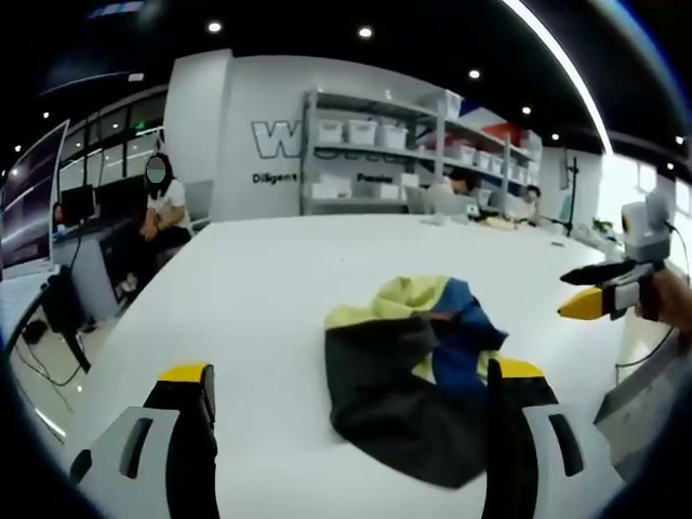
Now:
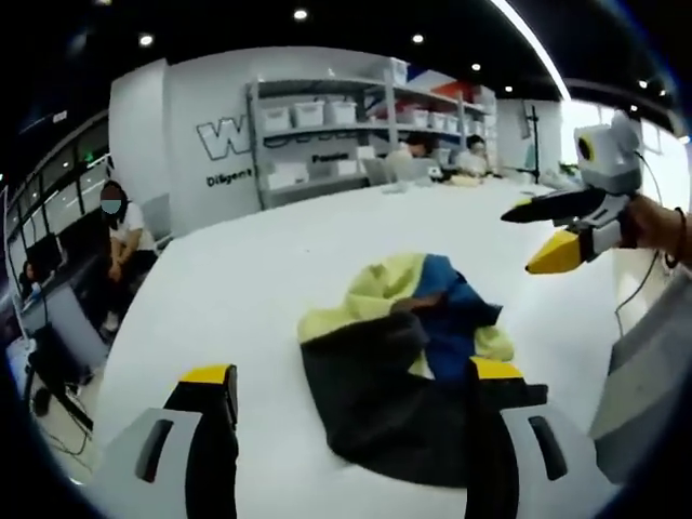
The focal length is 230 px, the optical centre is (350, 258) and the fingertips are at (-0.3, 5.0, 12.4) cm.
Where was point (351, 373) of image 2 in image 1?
[366, 361]
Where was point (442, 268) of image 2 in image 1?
[461, 291]
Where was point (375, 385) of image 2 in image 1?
[382, 378]
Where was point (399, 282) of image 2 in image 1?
[422, 297]
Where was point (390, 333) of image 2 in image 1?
[404, 334]
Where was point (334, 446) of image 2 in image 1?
[336, 423]
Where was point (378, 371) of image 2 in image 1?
[387, 366]
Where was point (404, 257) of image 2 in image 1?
[430, 277]
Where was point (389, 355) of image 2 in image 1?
[399, 354]
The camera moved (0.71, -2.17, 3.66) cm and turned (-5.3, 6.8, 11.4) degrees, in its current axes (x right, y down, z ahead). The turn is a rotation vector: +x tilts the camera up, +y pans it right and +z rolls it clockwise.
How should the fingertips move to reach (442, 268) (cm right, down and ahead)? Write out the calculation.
In image 1: (461, 291)
Lens distortion: small
Corrected for the turn = (461, 291) rotated by (5.3, -6.8, -11.4) degrees = (431, 250)
Parallax in y = 250 - 268 = -18 px
Pixels from centre = 250 - 258 = -8 px
Depth = (focal length * move down - pixels from centre * move ahead) / parallax = (230 * (-2.17) - (-8) * 3.66) / (-18) = (-499.1 - (-29.28)) / (-18) = -469.82 / (-18) = 26.1 cm
Right of the camera ~ 11.0 cm
Down from the camera ~ 1.2 cm
From the fingertips = (right, down, depth) - fingertips = (11.0, 1.2, 26.1) - (-0.3, 5.0, 12.4) = (11.3, -3.8, 13.7) cm
Between the fingers? no
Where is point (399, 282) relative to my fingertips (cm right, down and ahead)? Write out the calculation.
In image 1: (422, 297)
Lens distortion: small
Corrected for the turn = (422, 297) rotated by (5.3, -6.8, -11.4) degrees = (397, 263)
Parallax in y = 263 - 282 = -19 px
Pixels from centre = 263 - 258 = 5 px
Depth = (focal length * move down - pixels from centre * move ahead) / parallax = (230 * (-2.17) - 5 * 3.66) / (-19) = (-499.1 - 18.3) / (-19) = -517.4 / (-19) = 27.2 cm
Right of the camera = (x - centre x) * depth / focal length = (399 - 350) * 27.2 / 230 = 5.8 cm
Down from the camera = (y - centre y) * depth / focal length = (282 - 258) * 27.2 / 230 = 2.8 cm
From the fingertips = (right, down, depth) - fingertips = (5.8, 2.8, 27.2) - (-0.3, 5.0, 12.4) = (6.1, -2.2, 14.8) cm
Between the fingers? no
